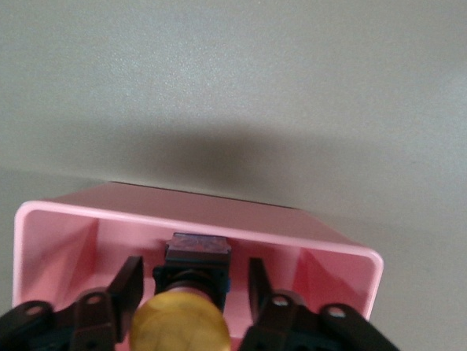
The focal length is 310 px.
The yellow button at column 180, row 319 sits 56 mm from the gripper's fingertips.
To aim the arm at the pink box at column 50, row 242, jog it 63 mm left and 28 mm up.
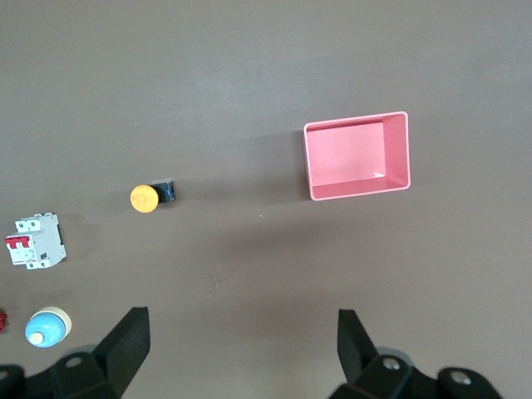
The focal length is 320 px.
The box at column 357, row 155 sits 405 mm from the gripper's fingertips.
To aim the arm at the yellow button, jog it 154 mm left and 32 mm up.
